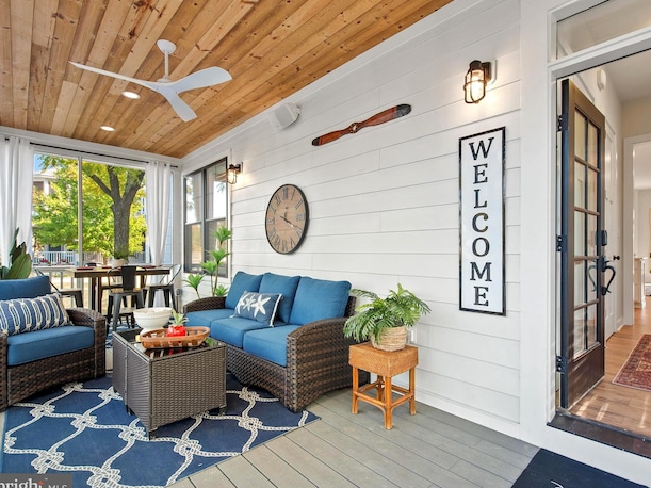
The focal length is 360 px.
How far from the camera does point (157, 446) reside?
2.15 metres

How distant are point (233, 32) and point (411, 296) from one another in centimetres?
243

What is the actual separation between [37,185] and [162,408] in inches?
198

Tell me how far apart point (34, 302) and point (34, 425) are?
3.77ft

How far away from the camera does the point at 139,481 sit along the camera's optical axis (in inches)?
71.9

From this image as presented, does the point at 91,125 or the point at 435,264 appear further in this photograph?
the point at 91,125

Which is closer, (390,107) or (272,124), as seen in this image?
(390,107)

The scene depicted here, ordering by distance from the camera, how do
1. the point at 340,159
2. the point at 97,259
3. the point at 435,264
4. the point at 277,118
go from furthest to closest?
the point at 97,259
the point at 277,118
the point at 340,159
the point at 435,264

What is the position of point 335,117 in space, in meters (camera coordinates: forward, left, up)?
(3.56, -0.10, 1.24)

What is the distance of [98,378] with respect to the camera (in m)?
3.32

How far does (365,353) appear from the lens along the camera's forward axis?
2.48m

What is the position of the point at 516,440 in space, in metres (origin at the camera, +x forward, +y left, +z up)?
(2.17, -1.16, -1.19)

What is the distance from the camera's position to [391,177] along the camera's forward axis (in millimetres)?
2973

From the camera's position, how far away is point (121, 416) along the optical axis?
257cm

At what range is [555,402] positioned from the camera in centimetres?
219

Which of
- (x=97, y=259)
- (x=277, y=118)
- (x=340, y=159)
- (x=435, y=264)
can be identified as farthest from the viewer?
(x=97, y=259)

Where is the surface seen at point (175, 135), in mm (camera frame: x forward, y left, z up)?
(5415, 2238, 1615)

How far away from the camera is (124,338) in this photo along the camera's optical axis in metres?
2.83

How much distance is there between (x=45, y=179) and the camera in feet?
18.4

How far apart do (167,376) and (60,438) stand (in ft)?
2.40

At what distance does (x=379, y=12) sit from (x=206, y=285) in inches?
183

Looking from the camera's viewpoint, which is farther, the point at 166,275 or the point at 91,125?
the point at 166,275

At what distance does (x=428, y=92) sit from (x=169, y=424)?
9.81 feet
